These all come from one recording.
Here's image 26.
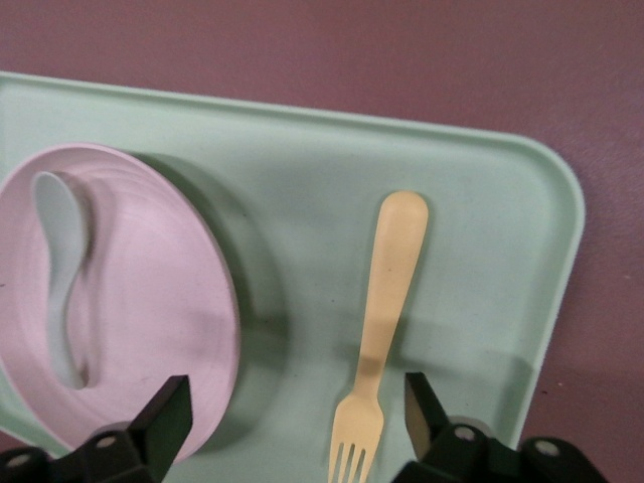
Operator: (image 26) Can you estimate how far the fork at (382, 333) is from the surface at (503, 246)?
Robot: 6.9 centimeters
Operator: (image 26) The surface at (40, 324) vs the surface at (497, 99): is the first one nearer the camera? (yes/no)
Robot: No
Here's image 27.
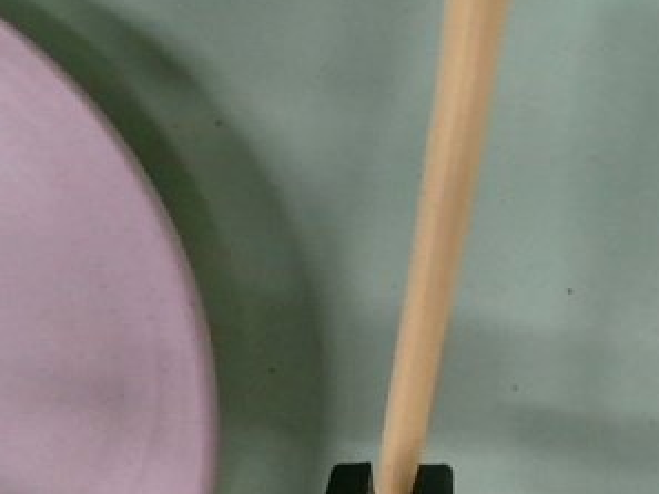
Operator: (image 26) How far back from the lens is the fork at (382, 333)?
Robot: 18.9 centimeters
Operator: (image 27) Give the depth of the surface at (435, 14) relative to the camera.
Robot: 17.7 centimeters
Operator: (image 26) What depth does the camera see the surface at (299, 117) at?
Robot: 19.4 centimeters
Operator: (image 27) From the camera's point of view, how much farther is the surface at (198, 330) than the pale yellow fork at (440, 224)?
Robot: 6.7 centimeters
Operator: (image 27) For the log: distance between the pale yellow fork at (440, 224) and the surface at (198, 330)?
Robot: 8.4 centimeters
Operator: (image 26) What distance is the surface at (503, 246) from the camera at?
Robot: 17.3 centimeters
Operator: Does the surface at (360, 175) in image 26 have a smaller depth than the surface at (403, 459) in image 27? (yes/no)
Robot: No
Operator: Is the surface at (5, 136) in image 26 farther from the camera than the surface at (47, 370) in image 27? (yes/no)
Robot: Yes
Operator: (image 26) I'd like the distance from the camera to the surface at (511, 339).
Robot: 17.7 centimeters
